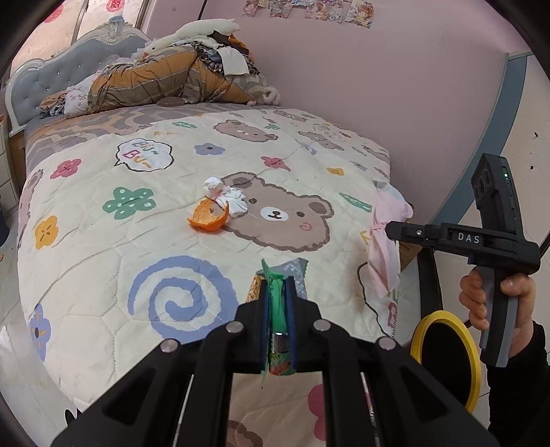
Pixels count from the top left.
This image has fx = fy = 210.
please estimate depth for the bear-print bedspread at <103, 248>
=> 20.0cm
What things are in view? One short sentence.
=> A bed with a bear-print cover, piled bedding, a crumpled orange item with something white, a limp pink cloth, a yellow-rimmed bin, and a hand holding a black gripper.
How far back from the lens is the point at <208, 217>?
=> 29.2cm
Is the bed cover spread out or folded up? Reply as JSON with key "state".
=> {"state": "spread out"}
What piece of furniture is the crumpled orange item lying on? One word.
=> Bed
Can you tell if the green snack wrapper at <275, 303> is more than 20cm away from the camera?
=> No
